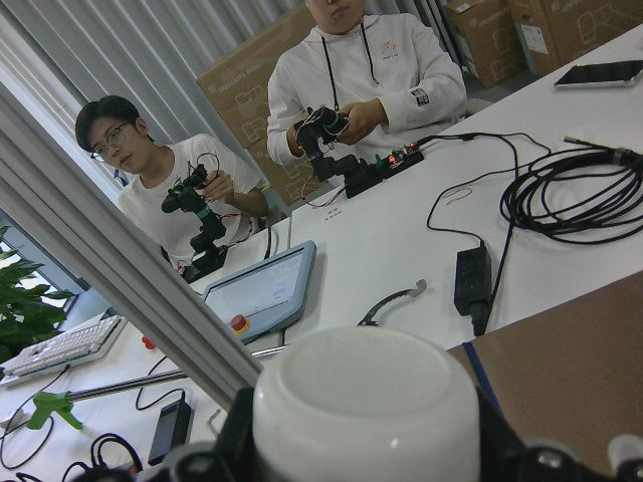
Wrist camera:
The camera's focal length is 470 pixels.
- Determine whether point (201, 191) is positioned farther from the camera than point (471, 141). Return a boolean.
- True
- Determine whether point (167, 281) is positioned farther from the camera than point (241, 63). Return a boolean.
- False
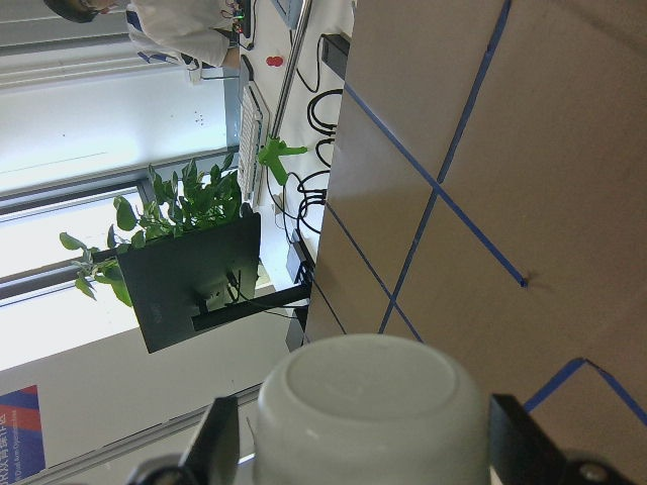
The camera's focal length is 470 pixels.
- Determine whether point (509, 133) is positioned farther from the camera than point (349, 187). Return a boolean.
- False
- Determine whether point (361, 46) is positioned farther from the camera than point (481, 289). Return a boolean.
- True
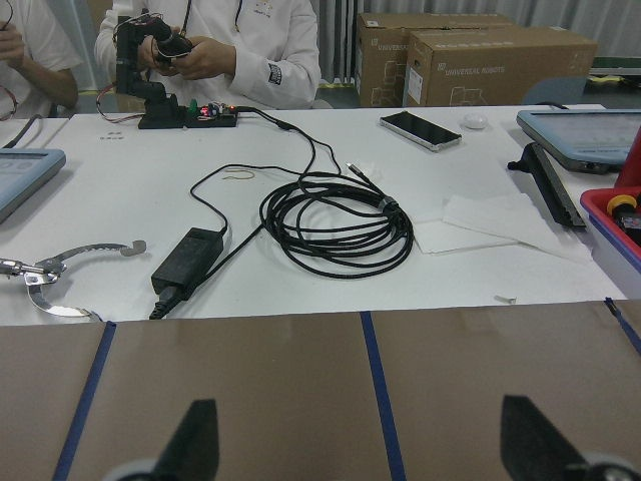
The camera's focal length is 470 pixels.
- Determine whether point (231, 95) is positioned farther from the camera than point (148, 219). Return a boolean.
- True
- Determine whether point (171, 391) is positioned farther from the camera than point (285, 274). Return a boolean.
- False
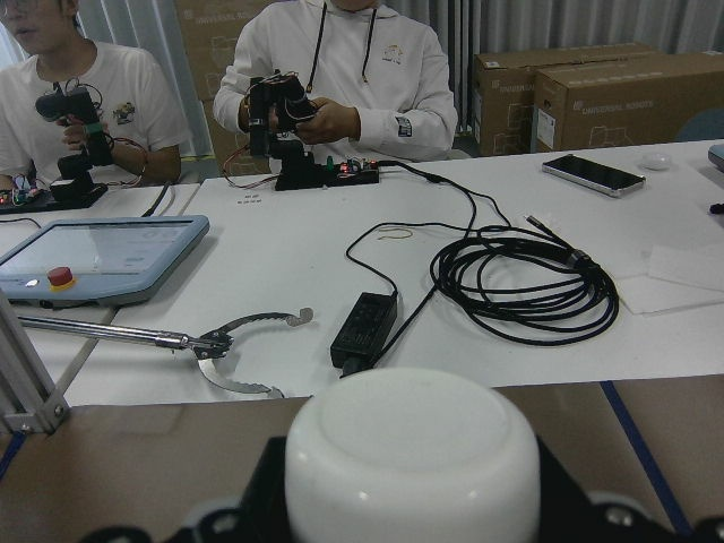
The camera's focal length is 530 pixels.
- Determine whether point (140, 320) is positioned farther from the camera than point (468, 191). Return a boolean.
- False
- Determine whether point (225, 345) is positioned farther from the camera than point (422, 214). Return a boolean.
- False
